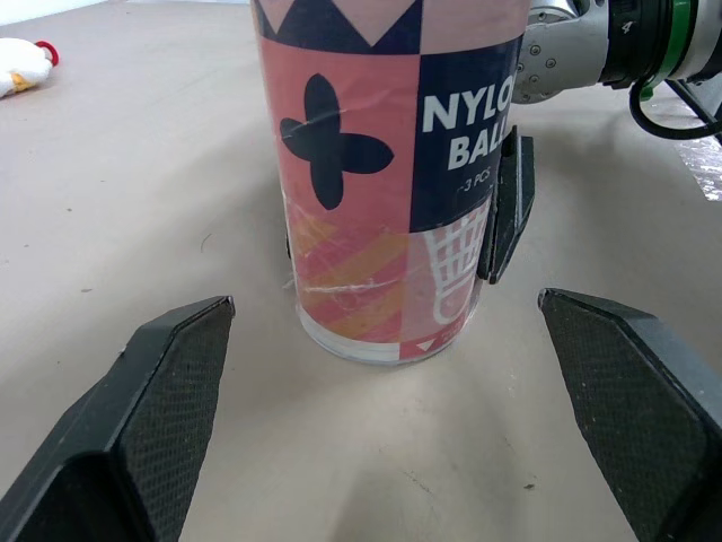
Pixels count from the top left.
Roughly how far is the spot at pixel (172, 303) from the tube at (389, 171) in the actual scene? A rough figure will do. 0.10 metres.
Roughly how far is the spot at pixel (533, 88) from the spot at pixel (706, 192) in the actual scene? A rough figure will do. 0.10 metres.
Roughly how far is the spot at pixel (643, 352) from the spot at pixel (501, 484) in the actual scene? A rough figure will do. 0.06 metres.
